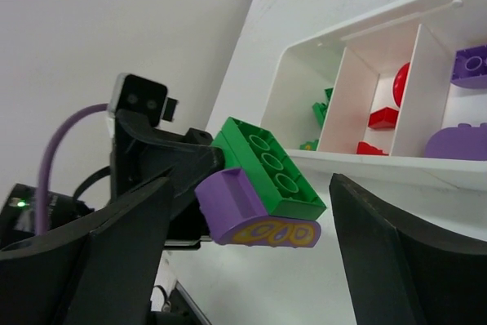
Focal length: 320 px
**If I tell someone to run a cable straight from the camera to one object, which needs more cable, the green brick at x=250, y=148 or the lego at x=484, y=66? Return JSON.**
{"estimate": "the lego"}

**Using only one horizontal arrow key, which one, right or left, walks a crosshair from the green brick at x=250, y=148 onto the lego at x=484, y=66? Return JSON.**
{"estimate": "right"}

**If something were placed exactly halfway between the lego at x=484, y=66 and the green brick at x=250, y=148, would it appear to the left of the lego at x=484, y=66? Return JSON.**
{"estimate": "yes"}

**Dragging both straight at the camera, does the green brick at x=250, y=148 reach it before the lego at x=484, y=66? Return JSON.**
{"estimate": "yes"}

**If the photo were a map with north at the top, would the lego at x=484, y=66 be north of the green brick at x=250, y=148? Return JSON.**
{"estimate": "yes"}

